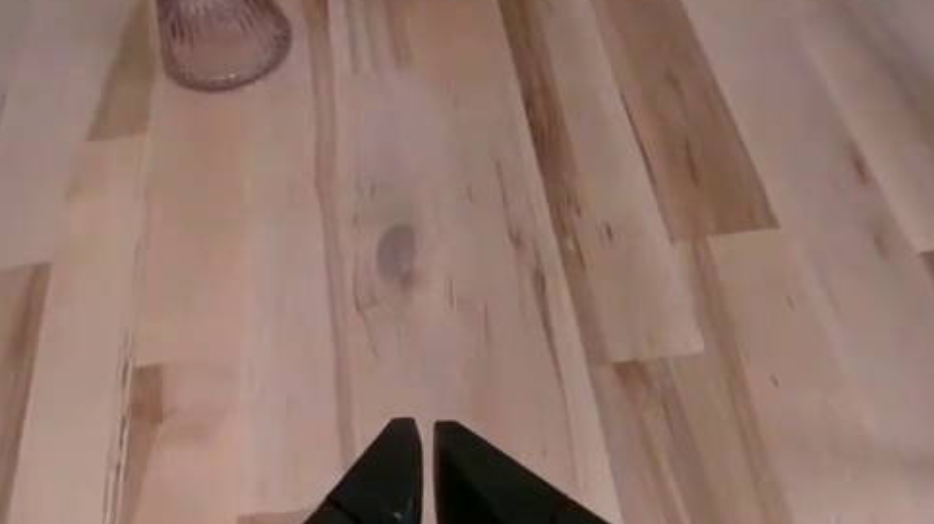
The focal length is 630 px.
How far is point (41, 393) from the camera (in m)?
0.255
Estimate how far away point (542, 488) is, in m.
0.078
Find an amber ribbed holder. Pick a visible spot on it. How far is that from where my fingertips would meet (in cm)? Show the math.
Where the fingertips would meet: at (439, 446), depth ≈ 10.9 cm
Amber ribbed holder: at (223, 26), depth ≈ 30.2 cm
Forward = object depth - fingertip depth = 30.2 - 10.9 = 19.3 cm
Right of the fingertips ≈ -8.5 cm
Down from the fingertips ≈ -17.0 cm
Distance = √(forward² + right² + down²) = √(19.3² + (-8.5)² + (-17.0)²) = 27.1 cm
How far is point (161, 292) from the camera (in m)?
0.270
